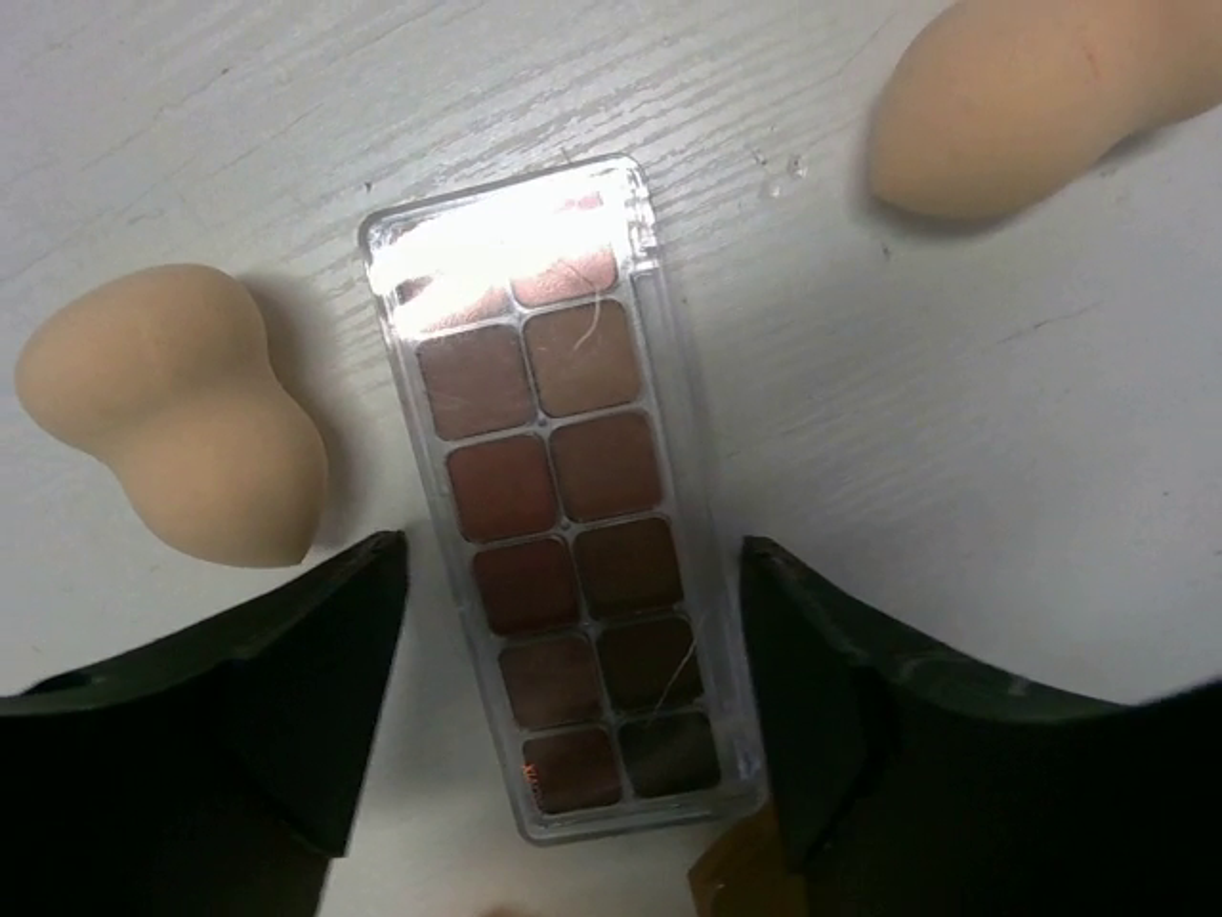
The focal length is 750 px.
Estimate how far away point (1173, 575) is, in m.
0.15
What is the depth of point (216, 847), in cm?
7.8
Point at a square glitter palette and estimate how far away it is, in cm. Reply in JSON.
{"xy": [531, 329], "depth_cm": 14.1}
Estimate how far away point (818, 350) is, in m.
0.14
